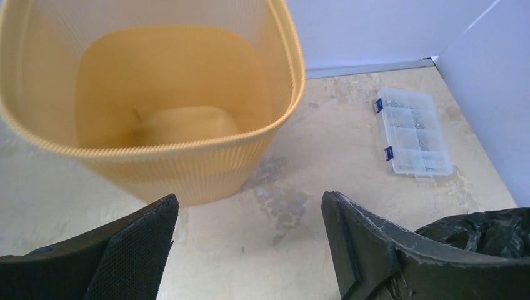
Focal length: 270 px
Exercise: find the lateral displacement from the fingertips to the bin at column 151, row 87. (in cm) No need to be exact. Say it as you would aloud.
left by nineteen centimetres
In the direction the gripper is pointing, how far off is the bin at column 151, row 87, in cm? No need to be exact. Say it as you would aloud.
thirty centimetres
